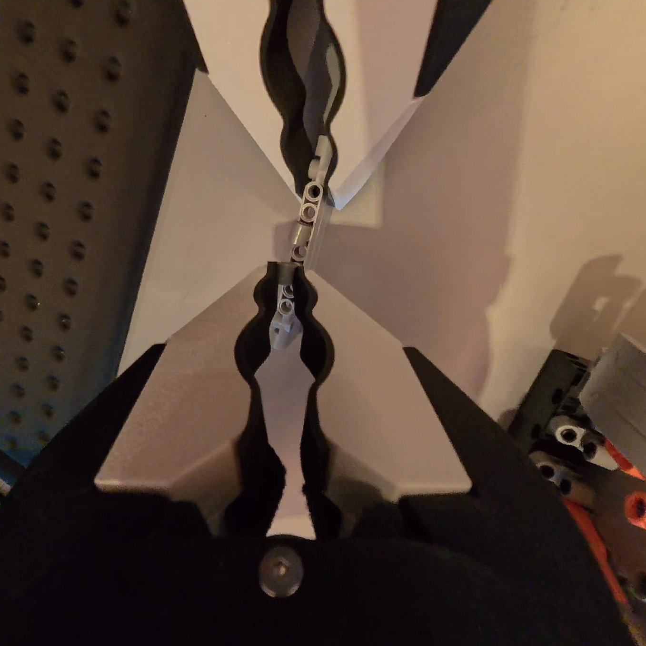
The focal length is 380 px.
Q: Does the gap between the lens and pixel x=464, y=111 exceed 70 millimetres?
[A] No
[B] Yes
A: B
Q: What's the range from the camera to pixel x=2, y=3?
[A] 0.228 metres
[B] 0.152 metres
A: B
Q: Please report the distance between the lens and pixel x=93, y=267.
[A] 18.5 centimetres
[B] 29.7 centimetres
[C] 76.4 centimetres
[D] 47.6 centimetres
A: A
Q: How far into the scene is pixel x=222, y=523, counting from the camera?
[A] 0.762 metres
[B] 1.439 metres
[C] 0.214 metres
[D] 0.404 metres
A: C
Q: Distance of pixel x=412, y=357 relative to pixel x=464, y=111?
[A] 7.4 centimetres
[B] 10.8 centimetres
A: B
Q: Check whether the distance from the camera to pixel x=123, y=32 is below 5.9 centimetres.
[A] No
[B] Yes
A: A
